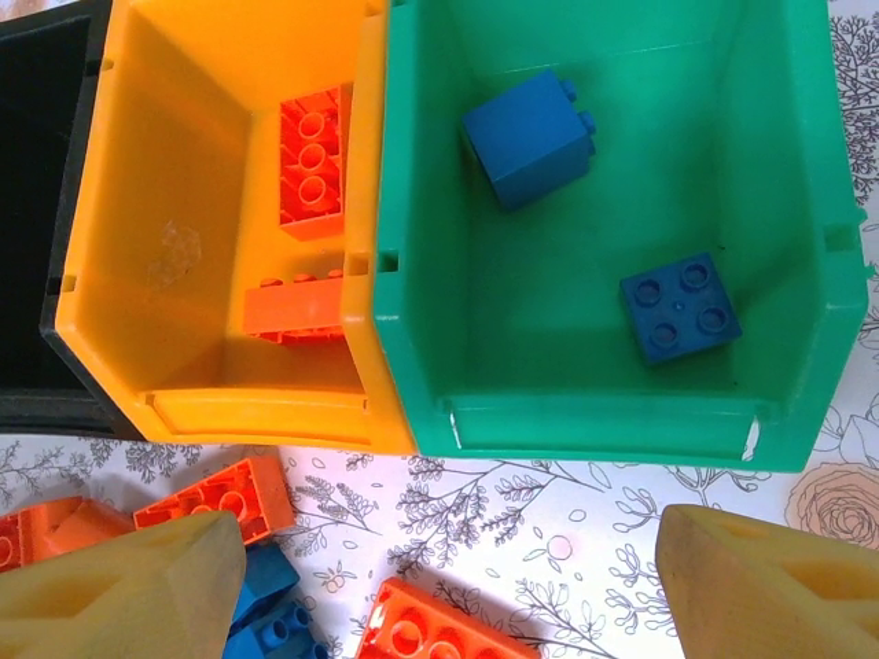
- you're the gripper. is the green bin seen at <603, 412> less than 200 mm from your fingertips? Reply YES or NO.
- YES.
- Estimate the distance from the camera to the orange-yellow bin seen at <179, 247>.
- 229 mm.
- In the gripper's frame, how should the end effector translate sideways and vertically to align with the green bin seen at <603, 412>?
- Right 48 mm / down 20 mm.
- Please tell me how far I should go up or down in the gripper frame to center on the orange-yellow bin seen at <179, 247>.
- Up 7 mm.
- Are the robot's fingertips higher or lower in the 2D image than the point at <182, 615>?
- Higher.
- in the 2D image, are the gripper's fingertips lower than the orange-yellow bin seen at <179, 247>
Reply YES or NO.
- YES.
